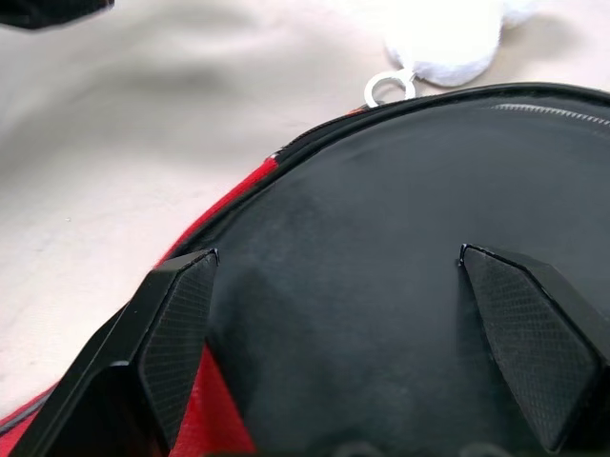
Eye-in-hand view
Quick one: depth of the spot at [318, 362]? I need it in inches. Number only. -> 4
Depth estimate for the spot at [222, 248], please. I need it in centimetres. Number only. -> 11
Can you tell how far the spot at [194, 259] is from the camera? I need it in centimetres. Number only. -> 9
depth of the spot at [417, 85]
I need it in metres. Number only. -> 0.16
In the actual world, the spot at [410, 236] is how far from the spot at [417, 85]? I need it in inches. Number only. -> 3
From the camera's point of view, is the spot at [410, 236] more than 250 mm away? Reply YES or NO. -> NO.
